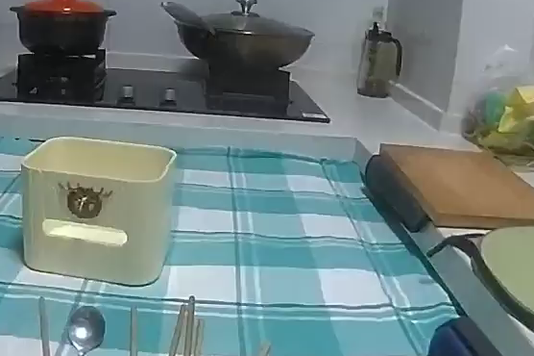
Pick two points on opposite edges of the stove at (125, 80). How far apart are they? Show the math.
Physical size ≈ 70.8 cm
Edges: (7, 73), (306, 93)
Apparent size = √((306 - 7)² + (93 - 73)²) = 300 px
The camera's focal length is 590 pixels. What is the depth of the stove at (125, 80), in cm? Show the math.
Depth = focal length · physical size / apparent size = 590 · 70.8 / 300 = 139.2 cm
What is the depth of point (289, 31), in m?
1.255
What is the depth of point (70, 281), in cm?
63.1
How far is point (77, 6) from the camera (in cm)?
130.8
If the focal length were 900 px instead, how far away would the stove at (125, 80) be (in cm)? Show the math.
Depth = focal length · physical size / apparent size = 900 · 70.8 / 300 = 212.4 cm
